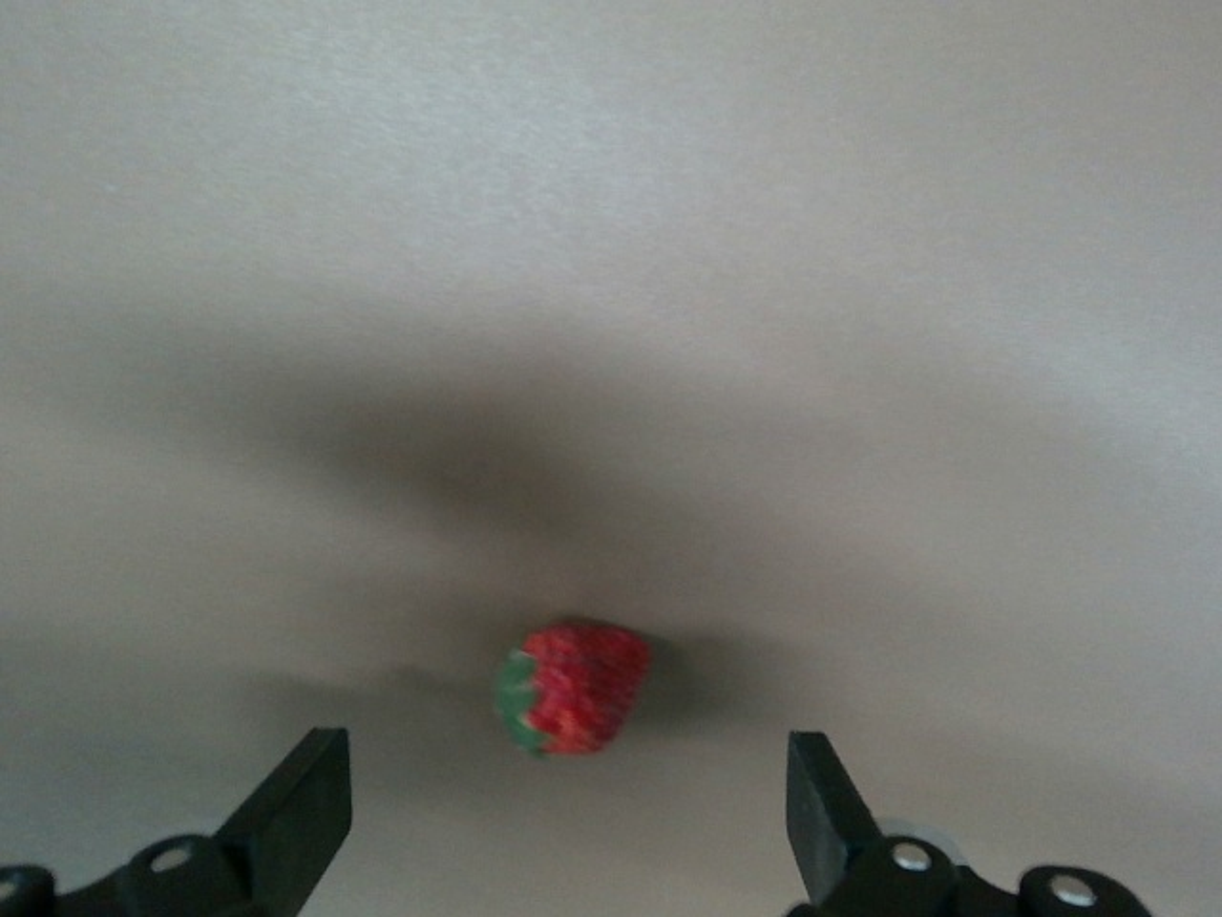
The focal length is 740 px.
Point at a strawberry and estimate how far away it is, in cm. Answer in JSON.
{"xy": [566, 686], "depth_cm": 16.7}
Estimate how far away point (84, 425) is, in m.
0.157
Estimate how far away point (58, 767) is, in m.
0.176
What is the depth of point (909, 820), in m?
0.218
